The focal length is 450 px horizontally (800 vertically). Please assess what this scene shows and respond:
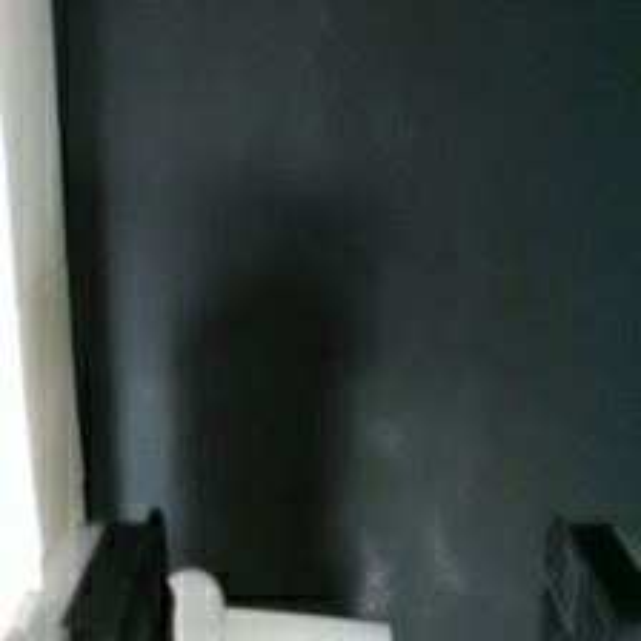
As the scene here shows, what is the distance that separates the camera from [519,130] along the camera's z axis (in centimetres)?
16.2

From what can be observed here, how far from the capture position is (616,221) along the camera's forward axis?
168 millimetres

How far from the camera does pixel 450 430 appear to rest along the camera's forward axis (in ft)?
0.598

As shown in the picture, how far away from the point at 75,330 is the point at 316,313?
93 mm

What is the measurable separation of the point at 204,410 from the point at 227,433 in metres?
0.010

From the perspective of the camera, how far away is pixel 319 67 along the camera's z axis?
158 mm

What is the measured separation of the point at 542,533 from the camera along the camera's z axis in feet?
0.624

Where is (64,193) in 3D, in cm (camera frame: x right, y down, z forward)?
(-9.5, -2.5, 16.6)

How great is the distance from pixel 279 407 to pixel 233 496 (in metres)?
0.030

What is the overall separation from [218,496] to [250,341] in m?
0.041

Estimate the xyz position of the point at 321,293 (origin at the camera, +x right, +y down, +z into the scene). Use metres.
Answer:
(-0.001, -0.005, 0.172)

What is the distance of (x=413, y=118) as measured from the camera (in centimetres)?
16.1

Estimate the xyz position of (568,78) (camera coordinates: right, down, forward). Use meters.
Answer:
(0.085, -0.047, 0.159)

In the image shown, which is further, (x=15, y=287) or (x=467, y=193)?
(x=467, y=193)

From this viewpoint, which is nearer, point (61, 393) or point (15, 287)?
point (15, 287)

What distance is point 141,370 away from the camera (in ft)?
0.582

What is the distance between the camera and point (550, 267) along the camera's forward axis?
0.171m

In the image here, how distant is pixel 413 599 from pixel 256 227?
0.112 meters

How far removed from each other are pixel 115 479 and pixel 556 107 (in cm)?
18.7

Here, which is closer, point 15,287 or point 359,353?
point 15,287

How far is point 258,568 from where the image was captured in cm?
19.3
